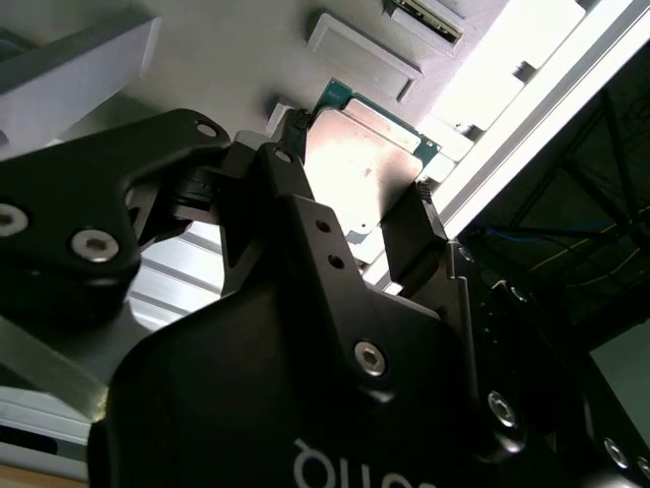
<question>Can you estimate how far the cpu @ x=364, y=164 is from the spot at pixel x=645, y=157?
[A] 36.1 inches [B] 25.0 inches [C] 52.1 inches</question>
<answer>[C]</answer>
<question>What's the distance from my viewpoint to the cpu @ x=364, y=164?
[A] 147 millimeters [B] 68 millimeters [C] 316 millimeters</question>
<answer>[A]</answer>
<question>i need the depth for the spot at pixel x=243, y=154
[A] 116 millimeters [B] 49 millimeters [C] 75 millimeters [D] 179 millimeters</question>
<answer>[A]</answer>
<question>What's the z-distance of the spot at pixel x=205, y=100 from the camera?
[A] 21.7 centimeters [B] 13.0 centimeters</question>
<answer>[A]</answer>
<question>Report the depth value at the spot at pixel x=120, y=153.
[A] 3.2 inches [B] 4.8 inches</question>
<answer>[A]</answer>
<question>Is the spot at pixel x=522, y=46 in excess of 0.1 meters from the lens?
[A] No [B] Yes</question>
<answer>[B]</answer>
